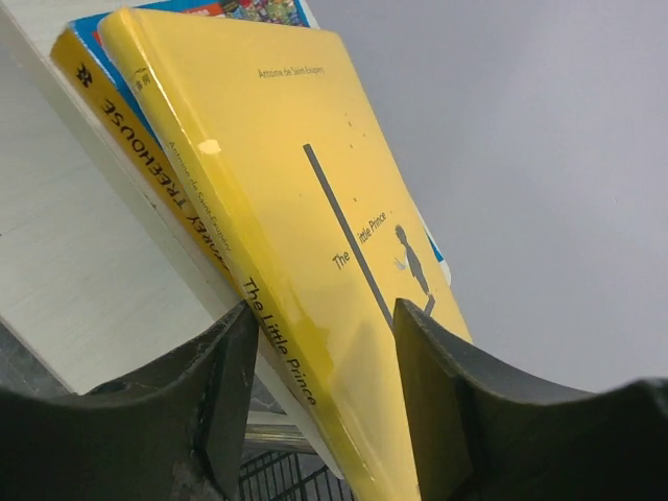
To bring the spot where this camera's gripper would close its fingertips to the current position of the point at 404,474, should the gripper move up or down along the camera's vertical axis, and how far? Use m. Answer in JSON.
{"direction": "down", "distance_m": 0.069}

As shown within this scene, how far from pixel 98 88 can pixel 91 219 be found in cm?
31.7

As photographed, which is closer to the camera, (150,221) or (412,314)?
(412,314)

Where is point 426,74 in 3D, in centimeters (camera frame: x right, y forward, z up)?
(11.0, 47.6, 20.7)

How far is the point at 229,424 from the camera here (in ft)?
0.341

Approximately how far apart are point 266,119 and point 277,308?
2.69 inches

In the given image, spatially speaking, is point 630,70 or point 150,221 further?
point 630,70

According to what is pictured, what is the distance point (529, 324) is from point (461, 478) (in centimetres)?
47.6

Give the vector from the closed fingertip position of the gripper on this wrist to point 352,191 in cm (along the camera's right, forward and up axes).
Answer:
(1.1, 4.4, 4.9)

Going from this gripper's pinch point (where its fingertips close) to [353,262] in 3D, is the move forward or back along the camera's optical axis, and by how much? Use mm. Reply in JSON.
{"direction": "forward", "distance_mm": 25}

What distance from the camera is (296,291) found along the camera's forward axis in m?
0.138

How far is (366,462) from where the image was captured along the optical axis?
14.9 cm

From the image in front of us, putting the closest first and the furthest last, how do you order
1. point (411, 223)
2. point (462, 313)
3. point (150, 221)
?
point (150, 221), point (411, 223), point (462, 313)

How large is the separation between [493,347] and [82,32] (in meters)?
0.533

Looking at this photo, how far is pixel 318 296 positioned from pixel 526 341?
1.459 feet

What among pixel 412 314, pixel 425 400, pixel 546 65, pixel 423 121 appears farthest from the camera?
pixel 423 121

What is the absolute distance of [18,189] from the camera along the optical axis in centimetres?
37.3

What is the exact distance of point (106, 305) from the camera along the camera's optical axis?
405 mm

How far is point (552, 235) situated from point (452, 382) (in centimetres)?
43.6

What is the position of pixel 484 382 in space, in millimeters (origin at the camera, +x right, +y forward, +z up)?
(28, 75, -24)

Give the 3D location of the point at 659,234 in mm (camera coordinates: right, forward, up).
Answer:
(326, 402, 17)

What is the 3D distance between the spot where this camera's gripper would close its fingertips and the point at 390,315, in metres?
0.053

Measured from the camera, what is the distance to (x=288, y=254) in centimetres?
13.6

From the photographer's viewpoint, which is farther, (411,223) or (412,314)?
(411,223)

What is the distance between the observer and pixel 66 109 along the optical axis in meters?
0.153

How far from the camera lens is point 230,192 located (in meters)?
0.122

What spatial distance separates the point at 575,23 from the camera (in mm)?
387
